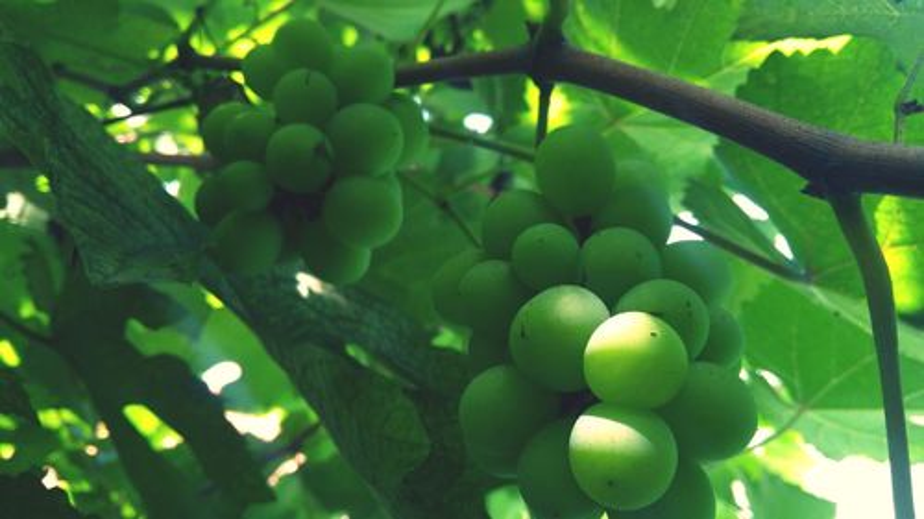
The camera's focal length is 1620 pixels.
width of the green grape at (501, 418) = 2 cm.
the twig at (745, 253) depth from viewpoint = 38 cm.
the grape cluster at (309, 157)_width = 5 cm.
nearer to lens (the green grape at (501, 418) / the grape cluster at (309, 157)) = The green grape.
